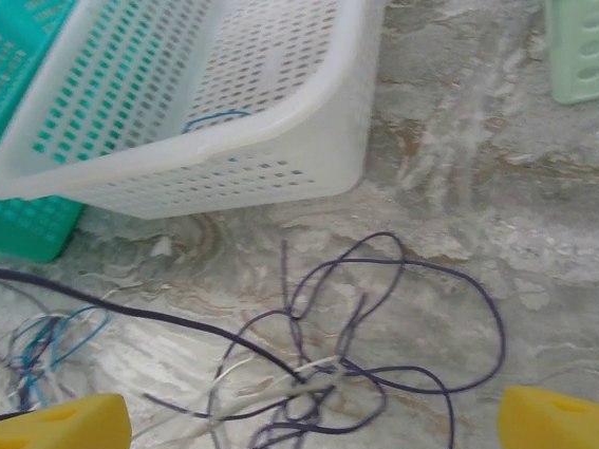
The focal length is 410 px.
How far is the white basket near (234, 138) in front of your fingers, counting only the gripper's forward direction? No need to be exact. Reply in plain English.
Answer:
Estimated 0.10 m.
